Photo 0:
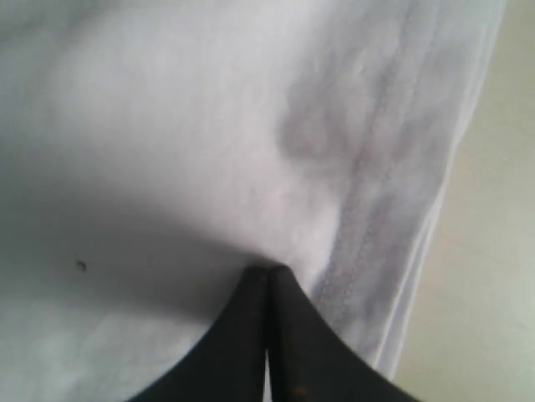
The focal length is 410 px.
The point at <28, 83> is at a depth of 3.6 inches.
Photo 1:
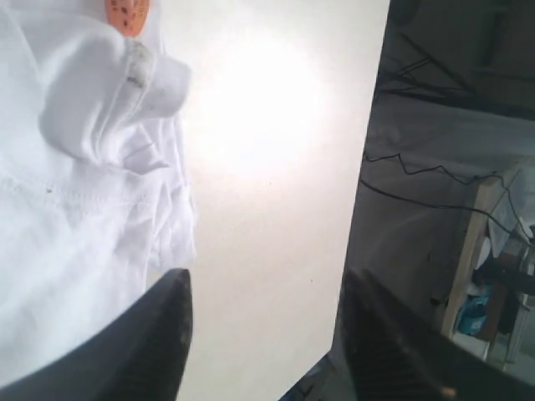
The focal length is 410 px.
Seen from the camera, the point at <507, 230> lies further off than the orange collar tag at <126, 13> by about 45.1 inches.
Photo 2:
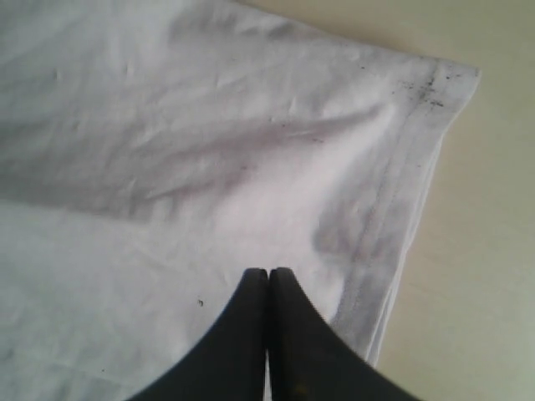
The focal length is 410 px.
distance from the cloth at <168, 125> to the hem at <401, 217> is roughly 5.0 inches
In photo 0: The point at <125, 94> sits 3.7 inches from the camera.
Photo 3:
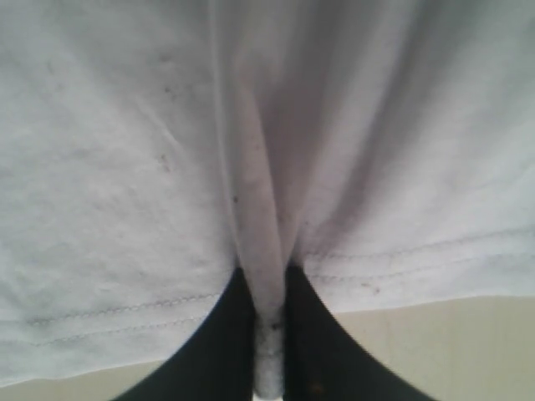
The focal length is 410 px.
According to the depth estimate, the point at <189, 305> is 5.0 inches from the camera.
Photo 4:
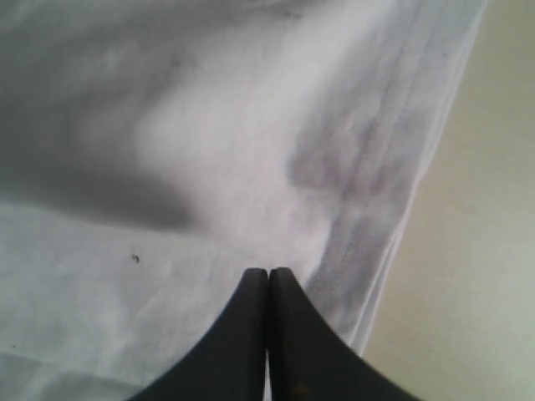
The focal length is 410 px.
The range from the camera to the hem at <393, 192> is 6.1 inches.
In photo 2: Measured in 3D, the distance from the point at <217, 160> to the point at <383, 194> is 3.4 inches.
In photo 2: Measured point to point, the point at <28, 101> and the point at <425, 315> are 9.0 inches apart.
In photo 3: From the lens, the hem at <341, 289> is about 4.8 inches away.
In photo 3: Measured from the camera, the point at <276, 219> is 4.5 inches away.
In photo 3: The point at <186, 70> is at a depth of 4.0 inches.
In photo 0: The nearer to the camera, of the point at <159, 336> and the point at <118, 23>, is the point at <118, 23>.
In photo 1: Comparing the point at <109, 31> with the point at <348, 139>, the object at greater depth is the point at <348, 139>.
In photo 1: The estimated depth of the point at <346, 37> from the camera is 13.3 inches.
